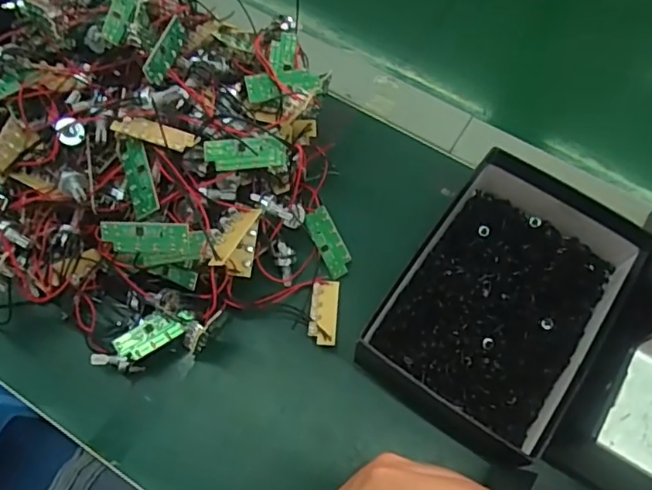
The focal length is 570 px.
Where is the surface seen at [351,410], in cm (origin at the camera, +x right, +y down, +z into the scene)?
(1.6, 10.1, 35.1)

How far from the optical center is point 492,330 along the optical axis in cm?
35.7

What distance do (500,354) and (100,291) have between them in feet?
0.832

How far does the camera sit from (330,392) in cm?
35.6

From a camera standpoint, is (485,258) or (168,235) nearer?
(168,235)

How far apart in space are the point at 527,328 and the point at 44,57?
36.3cm

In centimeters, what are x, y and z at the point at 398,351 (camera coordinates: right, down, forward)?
(4.4, 6.5, 34.9)

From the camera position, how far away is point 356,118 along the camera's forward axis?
440mm

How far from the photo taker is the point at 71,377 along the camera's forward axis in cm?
36.4

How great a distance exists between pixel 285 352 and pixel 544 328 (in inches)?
6.50

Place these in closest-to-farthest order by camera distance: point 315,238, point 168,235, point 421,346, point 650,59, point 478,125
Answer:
point 168,235
point 421,346
point 315,238
point 478,125
point 650,59

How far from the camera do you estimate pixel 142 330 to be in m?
0.346

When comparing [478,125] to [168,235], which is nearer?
[168,235]

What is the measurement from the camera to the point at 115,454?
0.342m

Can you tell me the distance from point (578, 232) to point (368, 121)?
0.563 feet

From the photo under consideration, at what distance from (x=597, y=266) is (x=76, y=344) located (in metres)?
0.342

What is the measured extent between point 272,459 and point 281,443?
0.010 metres

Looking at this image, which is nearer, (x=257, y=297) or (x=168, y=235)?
(x=168, y=235)

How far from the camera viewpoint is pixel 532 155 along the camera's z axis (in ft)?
1.385

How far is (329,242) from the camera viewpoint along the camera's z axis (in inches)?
15.21

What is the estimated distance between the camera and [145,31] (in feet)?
1.191

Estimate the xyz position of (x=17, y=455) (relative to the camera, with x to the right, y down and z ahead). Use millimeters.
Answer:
(-530, 361, 990)

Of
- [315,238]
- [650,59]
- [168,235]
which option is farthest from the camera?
[650,59]
